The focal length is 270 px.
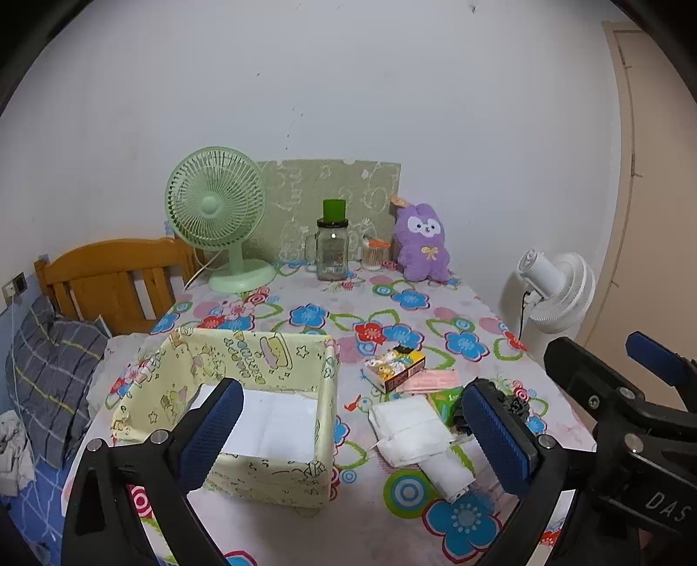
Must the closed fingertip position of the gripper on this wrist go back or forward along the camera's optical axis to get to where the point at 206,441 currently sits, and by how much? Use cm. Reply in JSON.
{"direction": "back", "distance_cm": 5.8}

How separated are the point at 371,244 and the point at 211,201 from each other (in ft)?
1.260

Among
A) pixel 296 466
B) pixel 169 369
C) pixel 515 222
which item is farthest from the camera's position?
pixel 515 222

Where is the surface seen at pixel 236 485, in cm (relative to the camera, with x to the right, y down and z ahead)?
(-9.6, 15.1, 17.2)

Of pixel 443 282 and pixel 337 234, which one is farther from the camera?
pixel 443 282

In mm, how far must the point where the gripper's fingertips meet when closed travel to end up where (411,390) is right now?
232

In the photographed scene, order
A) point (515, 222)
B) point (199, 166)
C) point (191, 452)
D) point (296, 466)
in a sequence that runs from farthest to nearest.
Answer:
1. point (515, 222)
2. point (199, 166)
3. point (296, 466)
4. point (191, 452)

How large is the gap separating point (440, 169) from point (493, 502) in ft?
2.460

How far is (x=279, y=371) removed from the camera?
29.2 centimetres

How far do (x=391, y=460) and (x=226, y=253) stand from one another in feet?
2.232

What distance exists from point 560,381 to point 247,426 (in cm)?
29.7

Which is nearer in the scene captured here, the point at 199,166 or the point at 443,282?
the point at 199,166

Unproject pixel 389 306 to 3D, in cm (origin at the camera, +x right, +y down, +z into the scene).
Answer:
(7.7, 0.4, 53.3)

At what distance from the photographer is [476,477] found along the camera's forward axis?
219 mm

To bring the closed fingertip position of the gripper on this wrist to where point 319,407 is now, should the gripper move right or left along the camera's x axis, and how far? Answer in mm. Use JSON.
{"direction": "left", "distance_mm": 25}

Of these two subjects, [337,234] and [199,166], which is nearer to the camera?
[199,166]

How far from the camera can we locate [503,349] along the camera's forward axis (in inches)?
16.28

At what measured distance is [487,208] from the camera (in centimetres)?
71.9

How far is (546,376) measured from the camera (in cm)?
34.5

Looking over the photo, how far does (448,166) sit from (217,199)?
601 mm

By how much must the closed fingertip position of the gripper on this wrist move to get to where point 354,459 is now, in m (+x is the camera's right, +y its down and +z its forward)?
(0.004, 0.129, 0.118)

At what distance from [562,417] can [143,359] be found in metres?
0.665

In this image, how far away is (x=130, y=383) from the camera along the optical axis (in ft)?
0.972

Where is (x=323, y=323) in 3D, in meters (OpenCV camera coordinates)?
(-0.050, 0.033, 0.473)

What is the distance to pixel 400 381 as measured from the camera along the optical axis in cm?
33.3

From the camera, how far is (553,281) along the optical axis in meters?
0.649

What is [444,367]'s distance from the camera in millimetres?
378
